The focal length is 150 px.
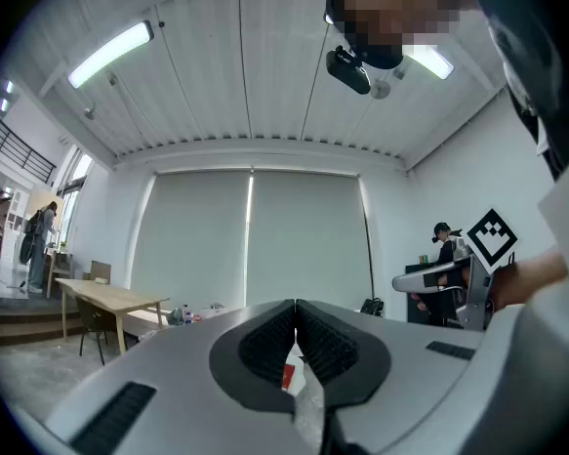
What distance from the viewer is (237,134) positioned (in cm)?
187.5

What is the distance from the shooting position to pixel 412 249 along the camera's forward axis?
1758 millimetres

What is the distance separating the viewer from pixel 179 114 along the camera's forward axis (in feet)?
4.63

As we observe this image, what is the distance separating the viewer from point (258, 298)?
1.69 m

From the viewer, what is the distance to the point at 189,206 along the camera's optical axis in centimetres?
195.2

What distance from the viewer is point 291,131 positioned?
6.034 feet

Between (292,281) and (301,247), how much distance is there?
0.45 metres

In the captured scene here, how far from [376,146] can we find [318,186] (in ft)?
3.87

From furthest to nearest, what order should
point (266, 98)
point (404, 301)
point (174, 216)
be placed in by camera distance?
1. point (174, 216)
2. point (404, 301)
3. point (266, 98)

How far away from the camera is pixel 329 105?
1.41 meters

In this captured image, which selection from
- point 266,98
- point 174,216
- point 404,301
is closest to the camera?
point 266,98

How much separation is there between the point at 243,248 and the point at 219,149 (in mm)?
1436

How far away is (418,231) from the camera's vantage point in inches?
72.55

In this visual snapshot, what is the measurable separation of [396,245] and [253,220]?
201.8 cm

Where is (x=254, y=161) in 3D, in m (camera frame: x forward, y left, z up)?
(2.020, 0.442, 0.950)

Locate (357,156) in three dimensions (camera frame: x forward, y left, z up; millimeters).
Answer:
(1999, -1118, 1097)

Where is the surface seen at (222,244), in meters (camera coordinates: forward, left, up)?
(1.855, 0.813, -0.222)

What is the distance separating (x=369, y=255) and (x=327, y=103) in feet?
6.79

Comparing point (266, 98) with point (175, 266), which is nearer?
point (266, 98)

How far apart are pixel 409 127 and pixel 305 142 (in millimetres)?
1553

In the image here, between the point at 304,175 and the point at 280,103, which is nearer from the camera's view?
the point at 280,103

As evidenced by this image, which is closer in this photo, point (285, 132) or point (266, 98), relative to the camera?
point (266, 98)

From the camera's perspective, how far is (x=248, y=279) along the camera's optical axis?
1736 mm
